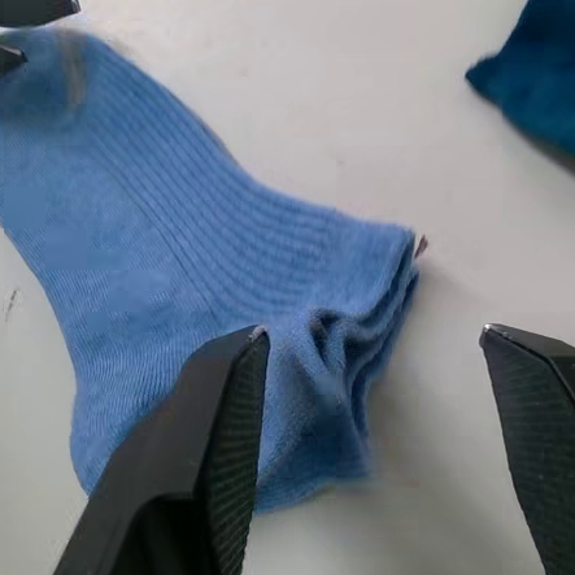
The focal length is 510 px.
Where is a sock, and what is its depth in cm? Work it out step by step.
Pixel: (159, 251)
Edge pixels: (71, 429), (235, 162)
Size in pixels = sqrt((235 - 71)^2 + (429 - 162)^2) = 313 px
True size: about 9.4 cm
Depth = focal length * true size / size in pixels = 510 * 9.4 / 313 = 15.3 cm
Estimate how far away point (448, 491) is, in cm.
11.1
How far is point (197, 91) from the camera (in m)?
0.207
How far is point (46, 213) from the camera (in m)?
0.185
